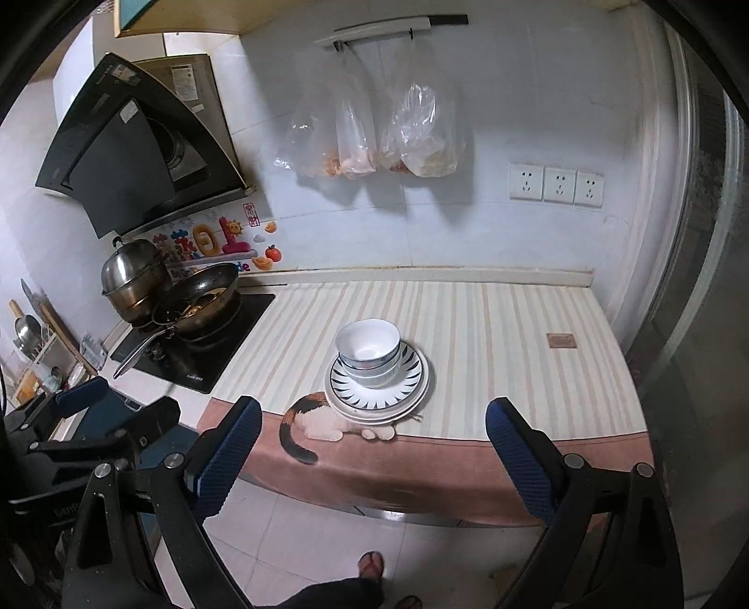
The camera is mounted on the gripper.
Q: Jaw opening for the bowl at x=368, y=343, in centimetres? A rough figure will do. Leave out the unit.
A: 11
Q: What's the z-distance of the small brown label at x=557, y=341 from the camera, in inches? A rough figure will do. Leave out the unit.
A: 23
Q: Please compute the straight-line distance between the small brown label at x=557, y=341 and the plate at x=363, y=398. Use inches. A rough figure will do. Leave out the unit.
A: 18
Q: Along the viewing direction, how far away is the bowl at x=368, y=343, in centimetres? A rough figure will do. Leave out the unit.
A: 54
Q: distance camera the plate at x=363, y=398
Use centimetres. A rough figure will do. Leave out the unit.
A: 53
